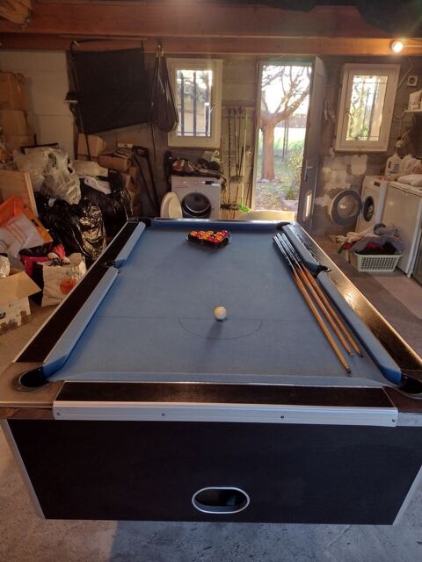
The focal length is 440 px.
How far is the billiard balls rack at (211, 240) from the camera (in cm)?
275.7
